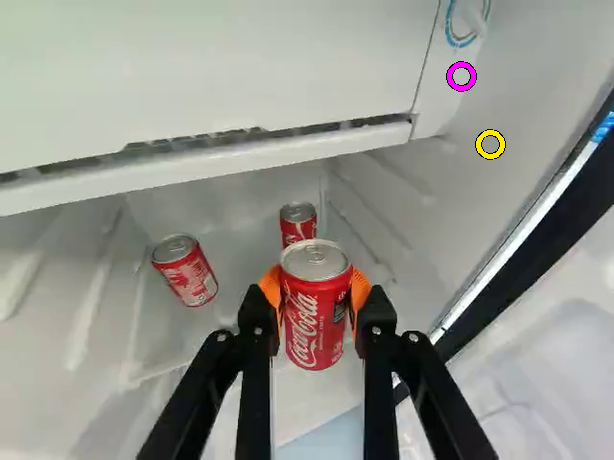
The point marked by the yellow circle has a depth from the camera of 19cm.
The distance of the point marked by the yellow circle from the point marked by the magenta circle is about 6cm.
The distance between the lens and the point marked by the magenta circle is 18cm.
